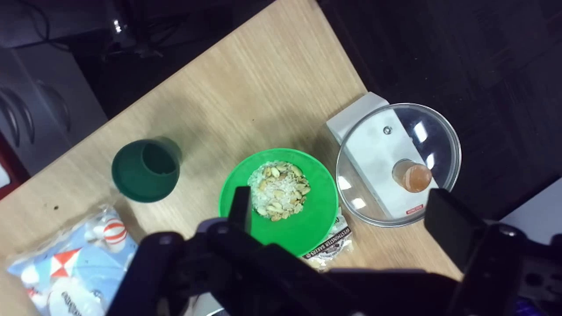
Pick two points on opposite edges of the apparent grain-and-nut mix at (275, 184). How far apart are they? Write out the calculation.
Real size: about 9.3 cm
Opposite edges: (265, 163), (291, 216)
Size in pixels = sqrt((291 - 265)^2 + (216 - 163)^2) = 59 px
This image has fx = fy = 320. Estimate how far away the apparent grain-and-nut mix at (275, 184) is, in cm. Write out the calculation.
Distance = focal length * real size / size in pixels = 320 * 9.3 / 59 = 50.4 cm
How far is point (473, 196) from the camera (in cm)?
156.0
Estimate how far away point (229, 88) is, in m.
0.445
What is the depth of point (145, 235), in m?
0.480
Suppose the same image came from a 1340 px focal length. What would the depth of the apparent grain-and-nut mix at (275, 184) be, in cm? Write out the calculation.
Distance = focal length * real size / size in pixels = 1340 * 9.3 / 59 = 211.2 cm
